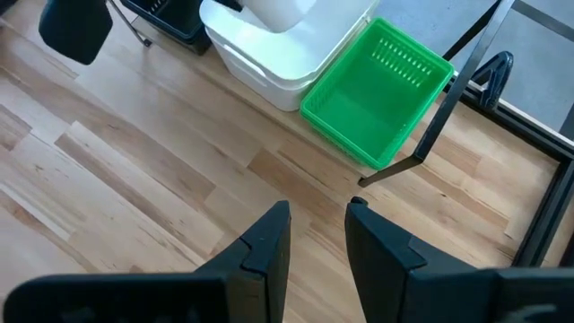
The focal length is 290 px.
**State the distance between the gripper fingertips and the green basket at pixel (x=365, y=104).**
304 mm

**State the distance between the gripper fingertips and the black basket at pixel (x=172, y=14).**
411 mm

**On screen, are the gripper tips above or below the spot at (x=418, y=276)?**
above

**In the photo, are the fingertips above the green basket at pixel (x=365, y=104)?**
no

